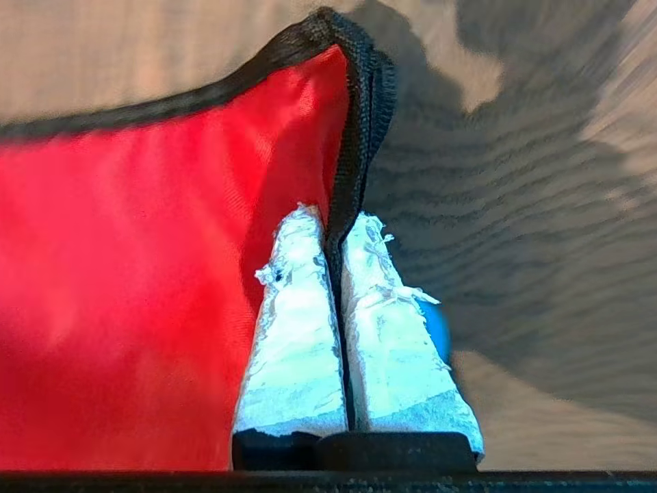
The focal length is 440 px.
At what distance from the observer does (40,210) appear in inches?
8.17

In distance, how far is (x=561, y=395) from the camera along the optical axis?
24.0 centimetres

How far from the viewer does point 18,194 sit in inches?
8.19

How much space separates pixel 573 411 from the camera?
0.245m

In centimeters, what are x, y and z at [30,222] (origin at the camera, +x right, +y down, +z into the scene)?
(-14.8, -1.2, 20.7)

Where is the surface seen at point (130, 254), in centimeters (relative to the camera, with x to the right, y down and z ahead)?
(-9.8, 0.4, 21.0)

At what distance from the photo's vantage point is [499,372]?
0.239m

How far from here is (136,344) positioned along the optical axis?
0.695ft

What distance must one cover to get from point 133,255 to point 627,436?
276 millimetres

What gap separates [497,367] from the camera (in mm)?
238

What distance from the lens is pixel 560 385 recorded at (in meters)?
0.236

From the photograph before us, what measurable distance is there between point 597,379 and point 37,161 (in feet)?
0.977

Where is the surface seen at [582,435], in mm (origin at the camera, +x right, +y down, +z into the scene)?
(140, 105, 257)

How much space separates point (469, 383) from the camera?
250mm

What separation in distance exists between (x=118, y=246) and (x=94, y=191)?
29 millimetres
